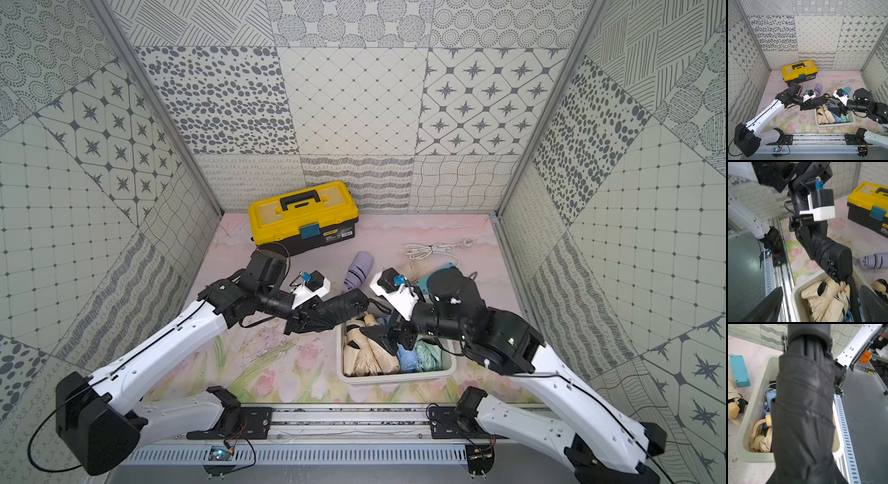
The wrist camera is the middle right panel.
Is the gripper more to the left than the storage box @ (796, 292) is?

No

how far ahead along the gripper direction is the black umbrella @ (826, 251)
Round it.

7 centimeters

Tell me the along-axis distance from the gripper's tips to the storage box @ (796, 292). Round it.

11 centimeters

